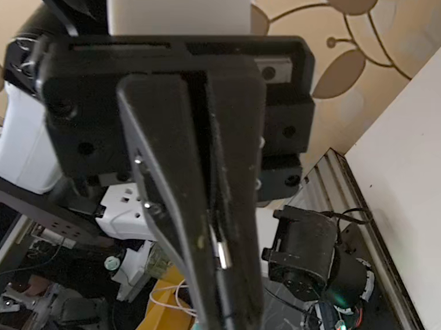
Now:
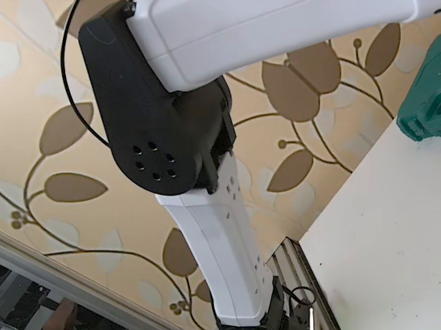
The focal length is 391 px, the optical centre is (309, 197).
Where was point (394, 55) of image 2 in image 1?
out of view
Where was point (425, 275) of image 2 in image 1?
out of view
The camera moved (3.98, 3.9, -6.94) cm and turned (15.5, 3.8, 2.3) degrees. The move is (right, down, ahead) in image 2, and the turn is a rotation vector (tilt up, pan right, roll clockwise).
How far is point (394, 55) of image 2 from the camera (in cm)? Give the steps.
In image 1: out of view, so can't triangulate
Estimated depth ≈ 79.7 cm
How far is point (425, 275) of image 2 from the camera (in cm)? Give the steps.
In image 1: out of view, so can't triangulate
Estimated depth ≈ 46.3 cm
